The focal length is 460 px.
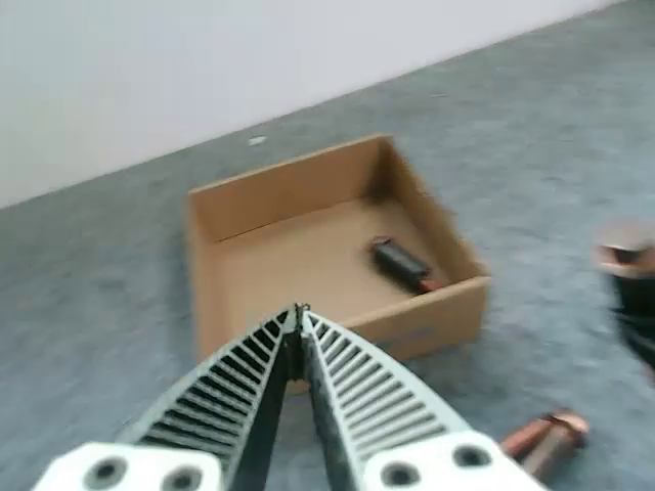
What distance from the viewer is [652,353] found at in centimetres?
13.1

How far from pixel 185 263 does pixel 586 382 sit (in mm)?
272

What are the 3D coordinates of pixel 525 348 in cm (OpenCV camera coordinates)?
(10.9, 5.6, 25.5)

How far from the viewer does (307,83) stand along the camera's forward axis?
463 mm

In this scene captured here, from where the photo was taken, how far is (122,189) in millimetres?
434

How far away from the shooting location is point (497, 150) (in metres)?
0.376

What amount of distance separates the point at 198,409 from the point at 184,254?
0.923 feet

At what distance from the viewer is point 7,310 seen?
35.1cm

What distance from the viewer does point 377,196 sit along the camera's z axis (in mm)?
360

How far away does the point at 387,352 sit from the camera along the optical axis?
0.824 ft

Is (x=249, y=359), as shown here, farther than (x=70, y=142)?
No

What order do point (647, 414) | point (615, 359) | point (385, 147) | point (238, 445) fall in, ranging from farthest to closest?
1. point (385, 147)
2. point (615, 359)
3. point (647, 414)
4. point (238, 445)

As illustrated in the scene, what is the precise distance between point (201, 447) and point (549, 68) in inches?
19.08

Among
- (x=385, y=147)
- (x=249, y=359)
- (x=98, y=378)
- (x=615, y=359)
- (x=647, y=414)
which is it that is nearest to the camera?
(x=249, y=359)

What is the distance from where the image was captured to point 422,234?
318 millimetres

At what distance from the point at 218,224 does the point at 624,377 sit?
27.0cm

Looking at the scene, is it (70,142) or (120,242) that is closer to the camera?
(120,242)

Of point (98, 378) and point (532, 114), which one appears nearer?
point (98, 378)

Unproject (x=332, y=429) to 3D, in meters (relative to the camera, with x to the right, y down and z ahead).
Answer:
(0.001, 0.036, 0.092)

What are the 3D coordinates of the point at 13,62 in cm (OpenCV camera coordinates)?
(-25.2, -14.7, 36.9)

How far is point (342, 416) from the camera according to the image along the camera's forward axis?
3.49 inches

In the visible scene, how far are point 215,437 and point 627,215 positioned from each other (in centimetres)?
31.7

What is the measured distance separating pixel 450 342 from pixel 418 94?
0.928 feet
